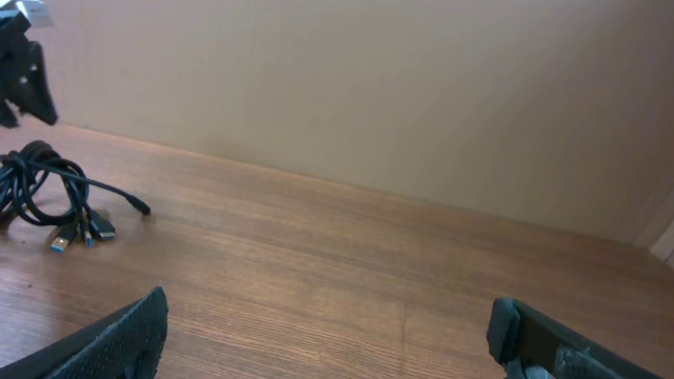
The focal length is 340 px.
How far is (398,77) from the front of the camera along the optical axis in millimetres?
552

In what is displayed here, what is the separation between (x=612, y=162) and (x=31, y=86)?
799 mm

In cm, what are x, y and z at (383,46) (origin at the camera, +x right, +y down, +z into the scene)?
(7.9, -22.3, 53.7)

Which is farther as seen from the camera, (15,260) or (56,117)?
(56,117)

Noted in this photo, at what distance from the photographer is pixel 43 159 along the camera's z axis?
0.362m

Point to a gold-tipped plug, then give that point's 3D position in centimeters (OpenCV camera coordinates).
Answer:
[60, 245], at (-28.6, 6.0, 35.4)

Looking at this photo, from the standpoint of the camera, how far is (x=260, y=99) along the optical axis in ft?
1.952

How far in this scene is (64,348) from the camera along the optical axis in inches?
2.47

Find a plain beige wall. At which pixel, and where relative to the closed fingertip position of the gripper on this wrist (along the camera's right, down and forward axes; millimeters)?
[368,85], offset (57, -204, 468)

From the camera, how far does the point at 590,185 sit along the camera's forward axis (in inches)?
23.08

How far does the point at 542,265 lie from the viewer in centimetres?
50.0

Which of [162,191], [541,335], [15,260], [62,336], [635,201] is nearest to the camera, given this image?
[541,335]

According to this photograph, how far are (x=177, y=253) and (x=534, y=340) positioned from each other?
1.240 feet

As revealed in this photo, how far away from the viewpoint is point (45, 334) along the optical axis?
0.269m

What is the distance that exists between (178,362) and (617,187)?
702 millimetres

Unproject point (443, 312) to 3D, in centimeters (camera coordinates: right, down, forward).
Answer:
(12.1, 13.6, 37.4)

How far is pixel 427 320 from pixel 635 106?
48.8 cm

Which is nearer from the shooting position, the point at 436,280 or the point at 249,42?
the point at 436,280

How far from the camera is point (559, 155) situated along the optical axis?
57.1cm

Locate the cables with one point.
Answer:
(43, 190)
